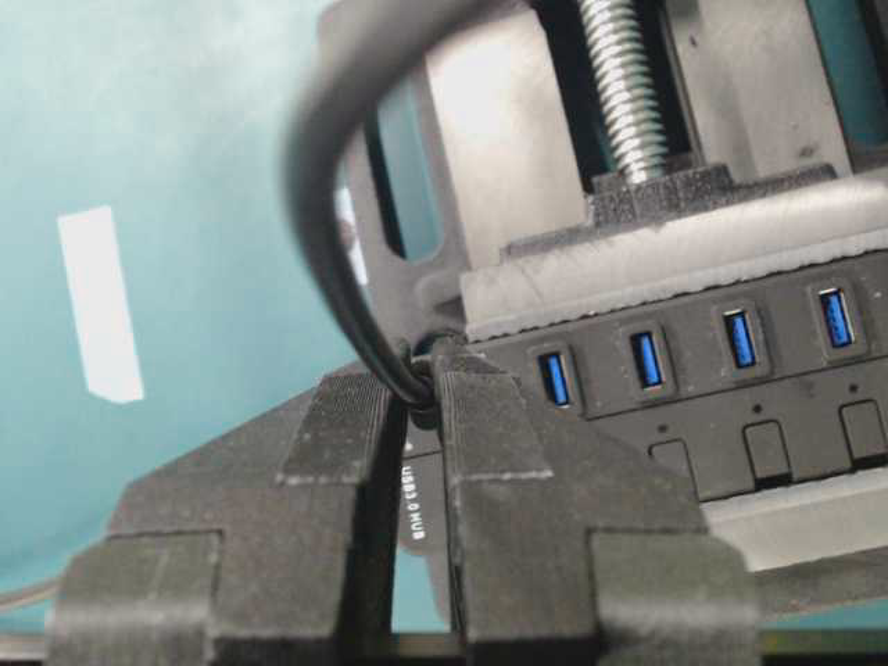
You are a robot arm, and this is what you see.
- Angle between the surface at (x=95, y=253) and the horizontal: 0 degrees
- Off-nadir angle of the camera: 10 degrees
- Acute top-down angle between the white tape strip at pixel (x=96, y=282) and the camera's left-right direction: 78 degrees
